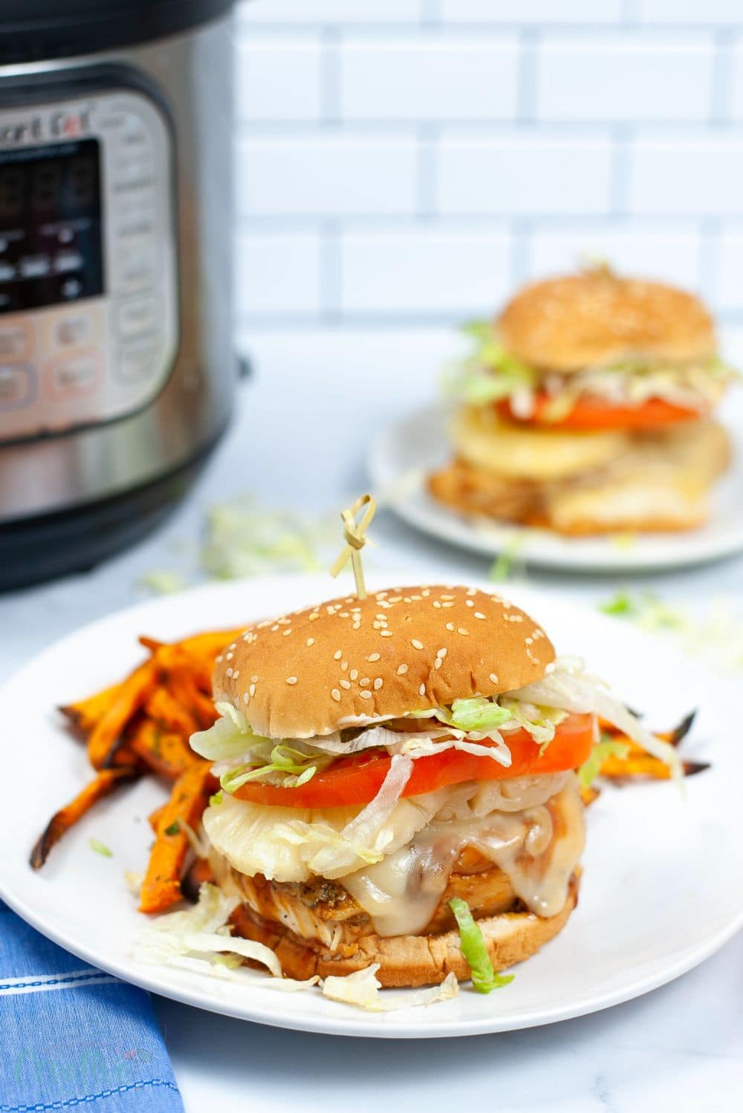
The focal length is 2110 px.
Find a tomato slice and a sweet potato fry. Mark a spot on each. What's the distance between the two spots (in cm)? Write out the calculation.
Tomato slice: at (431, 768), depth ≈ 59.3 cm
Sweet potato fry: at (175, 838), depth ≈ 63.5 cm
Gap in the image plane ≈ 8.0 cm
Depth gap = 63.5 − 59.3 = 4.2 cm
Total distance = √(gap in the image plane² + depth gap²) = √(8.0² + 4.2²) = 9.0 cm
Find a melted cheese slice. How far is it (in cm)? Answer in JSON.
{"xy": [499, 841], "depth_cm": 61.1}
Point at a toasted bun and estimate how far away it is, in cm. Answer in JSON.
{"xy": [409, 950], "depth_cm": 59.4}
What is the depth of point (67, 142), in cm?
74.7
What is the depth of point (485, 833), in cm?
61.1
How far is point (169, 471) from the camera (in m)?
0.843
